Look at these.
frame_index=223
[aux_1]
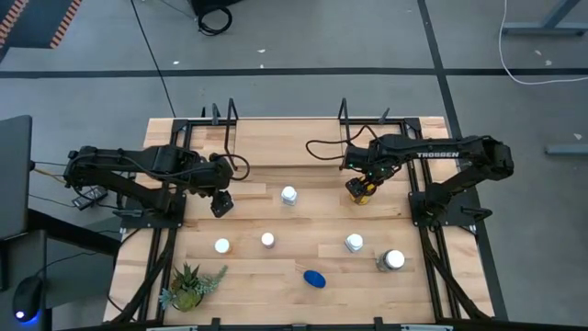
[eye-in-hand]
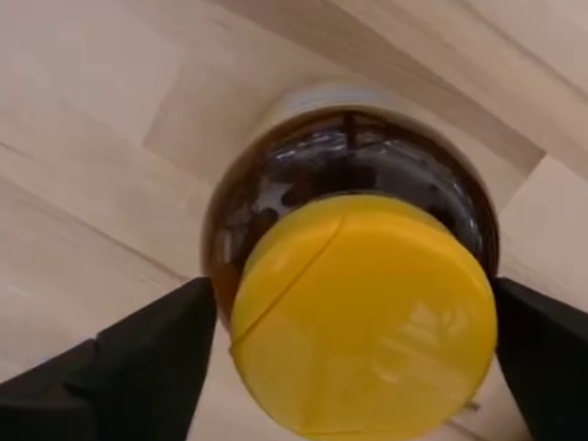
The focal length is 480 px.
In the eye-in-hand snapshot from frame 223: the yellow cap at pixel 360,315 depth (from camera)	8.0 cm
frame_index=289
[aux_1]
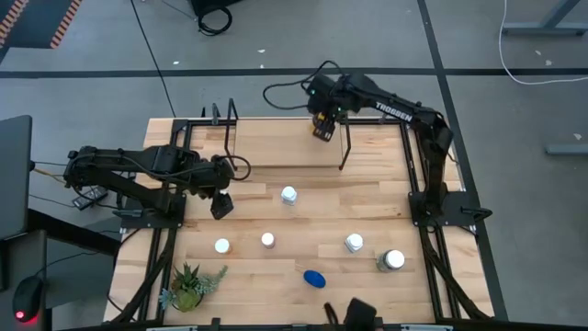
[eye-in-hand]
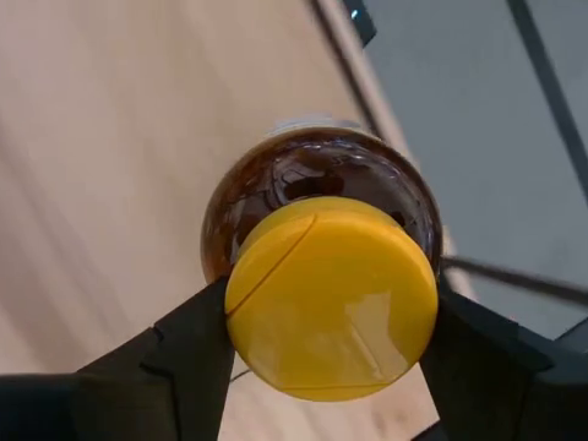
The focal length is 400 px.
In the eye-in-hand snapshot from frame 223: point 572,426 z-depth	7.7 cm
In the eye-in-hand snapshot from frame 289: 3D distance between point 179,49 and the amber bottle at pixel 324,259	21.4 cm
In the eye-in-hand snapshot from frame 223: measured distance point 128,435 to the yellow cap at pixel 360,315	3.9 cm
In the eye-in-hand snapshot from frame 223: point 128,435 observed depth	6.8 cm
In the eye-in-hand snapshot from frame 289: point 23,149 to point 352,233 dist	23.0 cm
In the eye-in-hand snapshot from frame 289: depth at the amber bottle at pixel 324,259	8.3 cm
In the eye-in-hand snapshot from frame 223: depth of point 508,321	9.6 cm
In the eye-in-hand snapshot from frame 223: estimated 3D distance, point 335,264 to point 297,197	2.7 cm
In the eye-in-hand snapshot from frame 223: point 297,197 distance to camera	10.1 cm
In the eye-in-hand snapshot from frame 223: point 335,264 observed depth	7.8 cm
